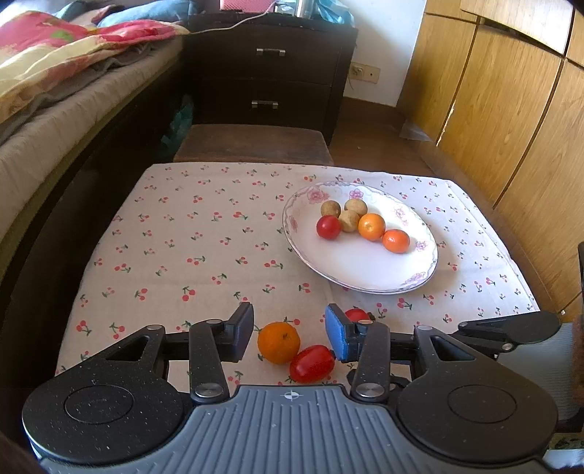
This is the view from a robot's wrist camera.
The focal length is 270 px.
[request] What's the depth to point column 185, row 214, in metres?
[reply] It's roughly 0.322 m from the lens.
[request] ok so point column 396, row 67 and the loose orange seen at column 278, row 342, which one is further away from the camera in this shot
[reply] Point column 396, row 67.
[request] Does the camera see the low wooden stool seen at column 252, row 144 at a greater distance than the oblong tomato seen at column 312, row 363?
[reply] Yes.
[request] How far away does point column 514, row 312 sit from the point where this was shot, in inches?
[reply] It's about 10.7 in away.
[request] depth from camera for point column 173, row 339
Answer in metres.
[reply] I'd say 0.092 m.
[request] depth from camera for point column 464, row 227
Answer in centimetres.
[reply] Roughly 38.1 cm.
